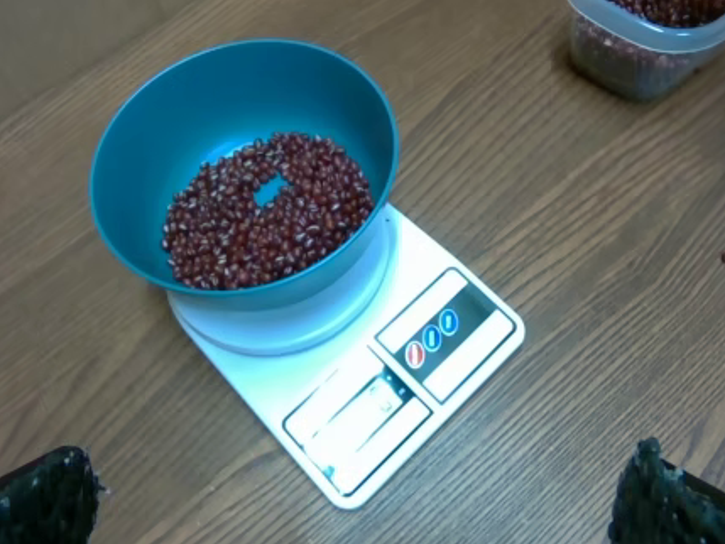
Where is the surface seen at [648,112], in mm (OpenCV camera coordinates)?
(214, -120, 411)

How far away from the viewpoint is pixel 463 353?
0.32 m

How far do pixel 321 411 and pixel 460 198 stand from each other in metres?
0.18

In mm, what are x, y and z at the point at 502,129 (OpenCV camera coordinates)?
(106, -108, 416)

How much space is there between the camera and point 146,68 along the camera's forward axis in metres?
0.49

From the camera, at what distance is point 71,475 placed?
3.47 inches

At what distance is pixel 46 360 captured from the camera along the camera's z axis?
36.4cm

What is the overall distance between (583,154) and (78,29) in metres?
0.43

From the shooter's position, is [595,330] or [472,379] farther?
[595,330]

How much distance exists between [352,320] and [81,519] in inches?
9.32

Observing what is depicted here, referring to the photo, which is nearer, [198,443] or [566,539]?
[566,539]

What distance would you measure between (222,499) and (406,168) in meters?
0.26

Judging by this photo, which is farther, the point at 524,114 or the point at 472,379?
the point at 524,114

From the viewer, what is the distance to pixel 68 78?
0.49 m

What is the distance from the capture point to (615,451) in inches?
11.95

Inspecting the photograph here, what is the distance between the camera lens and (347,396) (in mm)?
312

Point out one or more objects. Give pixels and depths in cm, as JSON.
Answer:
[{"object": "round deep bright-blue bowl", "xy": [142, 149], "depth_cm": 33.1}]

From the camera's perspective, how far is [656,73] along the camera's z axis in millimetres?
378
